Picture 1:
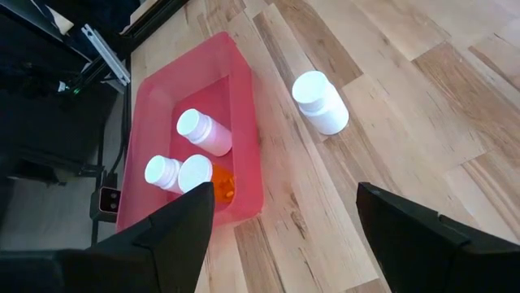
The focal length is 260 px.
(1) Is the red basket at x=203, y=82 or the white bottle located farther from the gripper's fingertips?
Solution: The red basket
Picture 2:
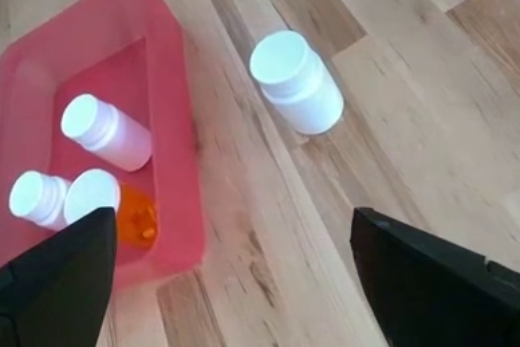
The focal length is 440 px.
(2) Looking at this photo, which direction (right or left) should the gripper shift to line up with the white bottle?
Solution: Right
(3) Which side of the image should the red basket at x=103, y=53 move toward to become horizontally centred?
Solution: Right
